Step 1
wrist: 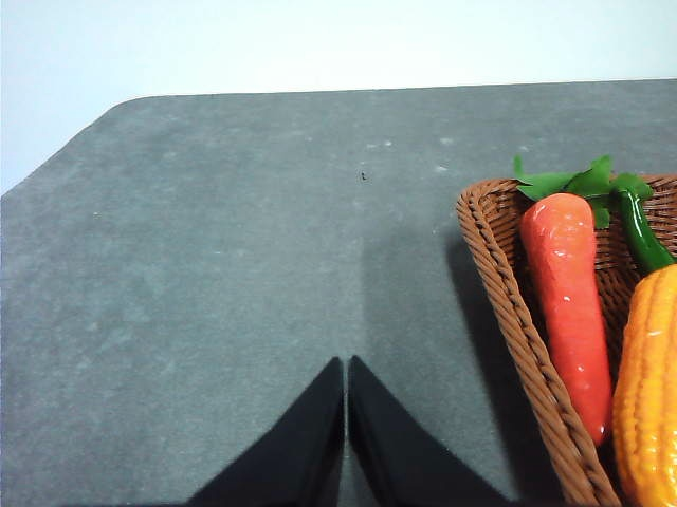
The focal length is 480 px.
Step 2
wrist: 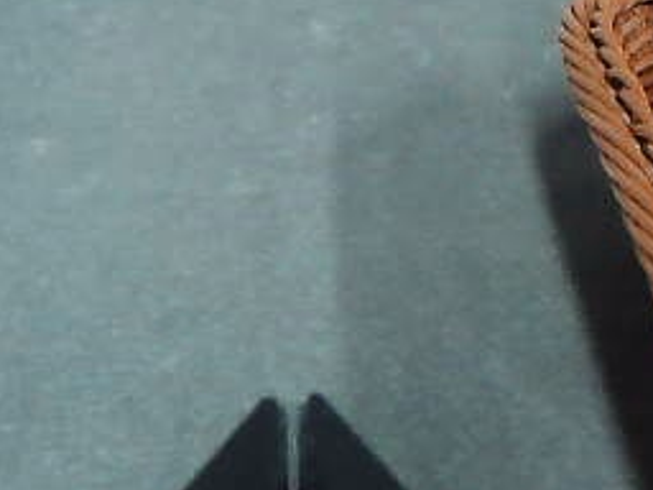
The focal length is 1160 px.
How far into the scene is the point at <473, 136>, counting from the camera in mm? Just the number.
371
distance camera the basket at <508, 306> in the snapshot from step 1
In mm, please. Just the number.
216
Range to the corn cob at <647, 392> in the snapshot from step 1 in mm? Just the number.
192
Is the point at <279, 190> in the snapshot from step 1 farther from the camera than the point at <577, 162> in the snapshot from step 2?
Yes.
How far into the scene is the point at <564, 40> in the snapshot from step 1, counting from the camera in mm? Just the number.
673
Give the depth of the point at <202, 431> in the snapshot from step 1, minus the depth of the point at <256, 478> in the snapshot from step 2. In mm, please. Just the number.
138
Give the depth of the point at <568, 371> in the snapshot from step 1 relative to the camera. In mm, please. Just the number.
226
